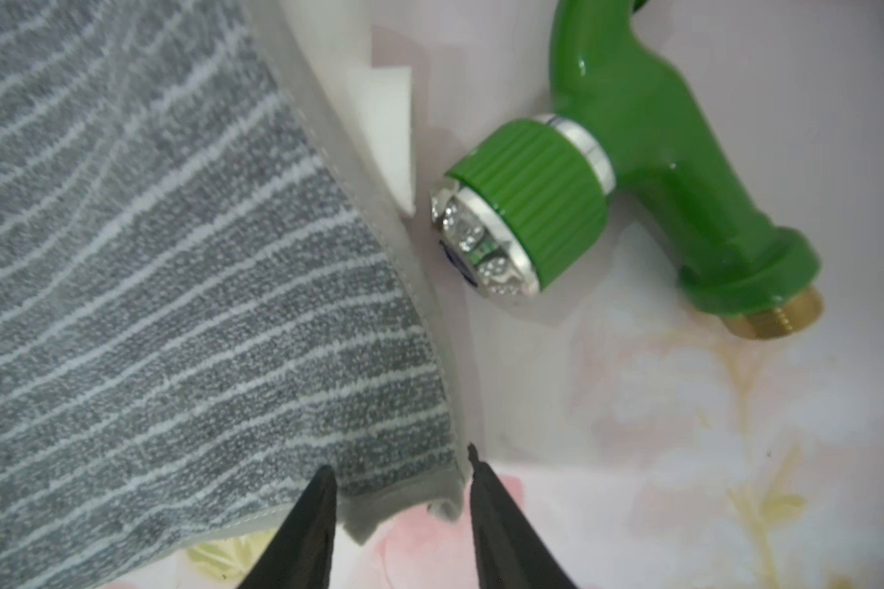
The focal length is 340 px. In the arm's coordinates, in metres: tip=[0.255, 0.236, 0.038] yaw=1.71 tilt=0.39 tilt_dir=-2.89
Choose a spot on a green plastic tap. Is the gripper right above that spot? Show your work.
Green plastic tap: at (520, 202)
Spot straight below the gripper: (403, 468)
Error right in the picture ≈ 0.026 m
Error up in the picture ≈ 0.070 m
Picture right, in the arm's axes = (cos(yaw), sin(yaw)) = (cos(1.71), sin(1.71)) = (-0.139, 0.990)
Picture up, in the arm's axes = (-sin(yaw), cos(yaw)) = (-0.990, -0.139)
Move = error right * picture right + error up * picture up = 0.026 * (-0.139, 0.990) + 0.070 * (-0.990, -0.139) = (-0.073, 0.016) m
New position = tip + move = (0.255, 0.236) + (-0.073, 0.016) = (0.182, 0.252) m
Distance to move = sqrt((-0.073)^2 + 0.016^2) = 0.075 m
Lined up (within 0.02 m)? 0.075 >= 0.02, so no
